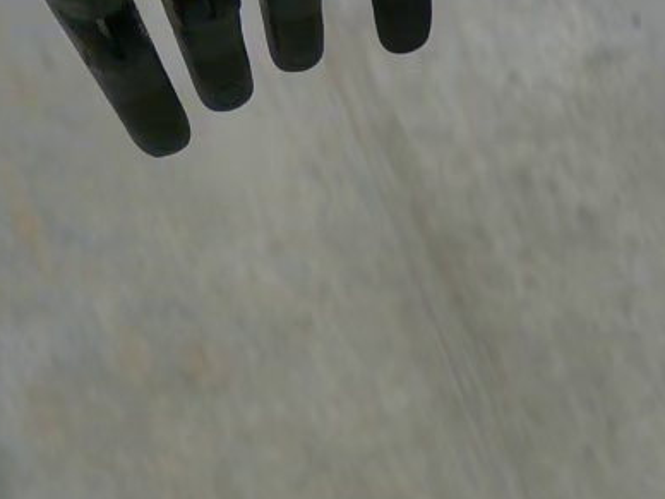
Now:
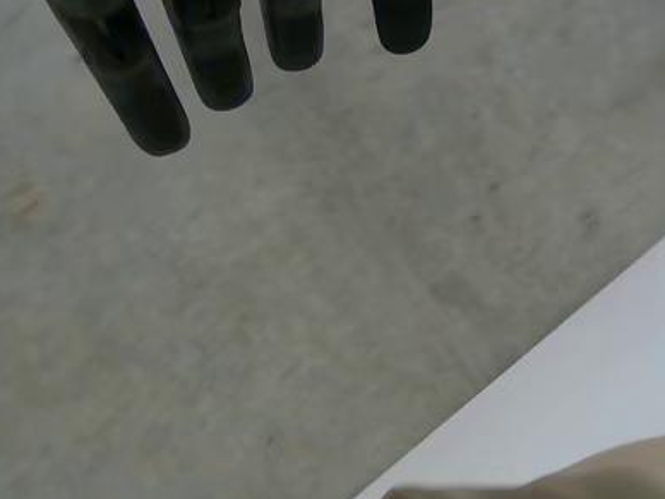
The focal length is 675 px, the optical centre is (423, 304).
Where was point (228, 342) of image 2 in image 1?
out of view
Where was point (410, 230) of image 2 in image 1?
[525, 452]
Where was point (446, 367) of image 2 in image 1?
out of view
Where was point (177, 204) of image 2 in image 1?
[324, 390]
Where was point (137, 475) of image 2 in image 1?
out of view
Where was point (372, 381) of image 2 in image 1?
out of view
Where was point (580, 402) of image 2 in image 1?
out of view
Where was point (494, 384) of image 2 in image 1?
out of view
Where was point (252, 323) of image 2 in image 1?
out of view
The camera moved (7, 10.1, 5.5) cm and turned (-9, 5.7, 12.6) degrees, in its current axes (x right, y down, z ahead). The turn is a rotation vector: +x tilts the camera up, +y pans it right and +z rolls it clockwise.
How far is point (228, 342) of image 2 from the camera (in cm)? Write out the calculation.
In image 1: out of view, so can't triangulate
Depth ≈ 64.4 cm
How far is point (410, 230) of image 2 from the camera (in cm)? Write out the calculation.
In image 1: (525, 452)
Lens distortion: small
With the camera's turn undone = (525, 452) rotated by (9, -5.7, -12.6) degrees = (474, 326)
Shift in y = 326 − 230 = 96 px
Pixels from centre = 326 − 304 = 22 px
Depth = (focal length × move down − pixels from centre × move ahead) ÷ shift = (675 × 10.1 − 22 × 5.5) ÷ 96 = (6817.5 − 121) ÷ 96 = 6696.5 ÷ 96 = 69.8 cm
